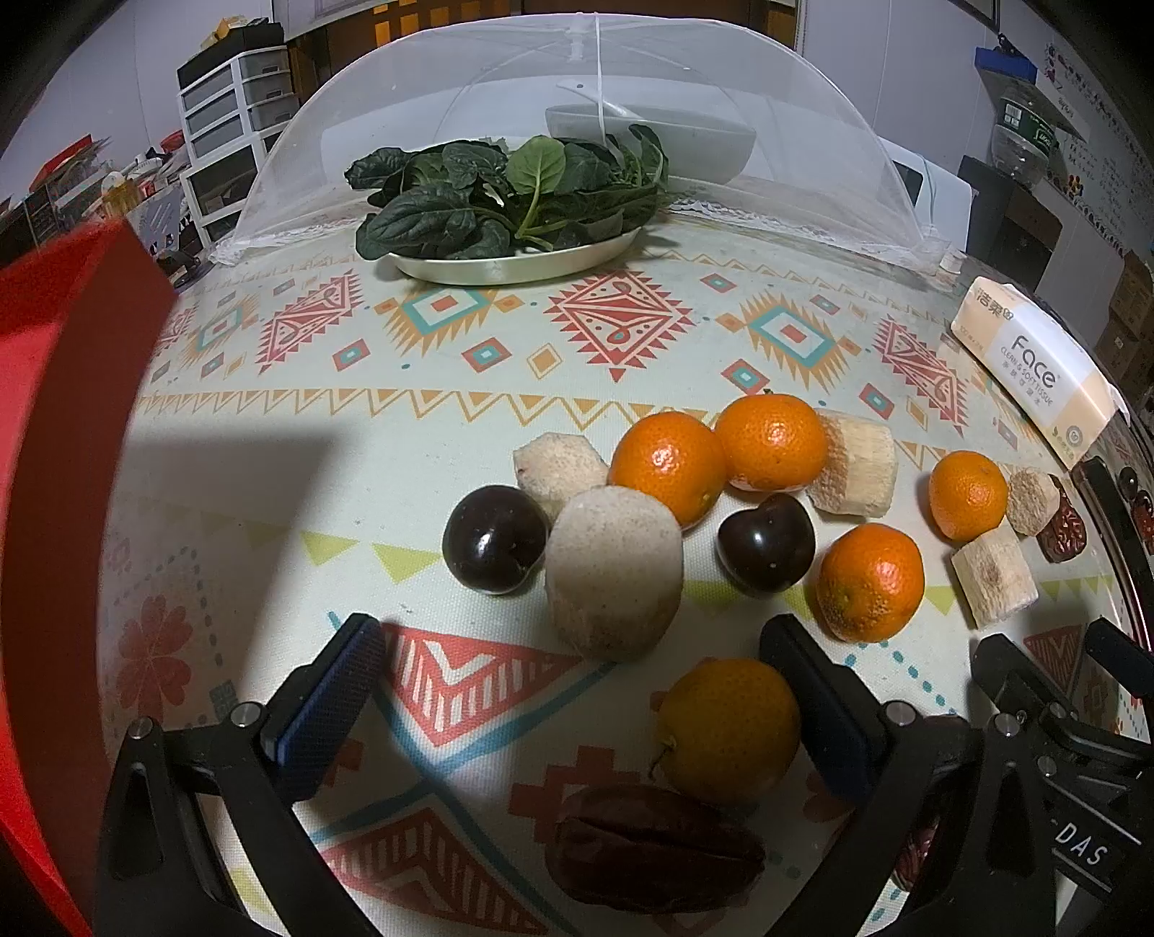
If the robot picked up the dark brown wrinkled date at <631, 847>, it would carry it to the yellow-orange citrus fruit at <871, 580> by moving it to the right in the frame.
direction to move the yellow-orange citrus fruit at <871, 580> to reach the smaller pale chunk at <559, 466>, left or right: left
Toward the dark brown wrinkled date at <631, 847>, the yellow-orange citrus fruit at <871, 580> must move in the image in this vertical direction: down.
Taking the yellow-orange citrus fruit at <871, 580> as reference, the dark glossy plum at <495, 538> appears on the left side in the photo.
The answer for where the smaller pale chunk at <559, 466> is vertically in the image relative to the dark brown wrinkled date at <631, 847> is up.
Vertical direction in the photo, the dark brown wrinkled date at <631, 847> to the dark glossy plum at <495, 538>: up.
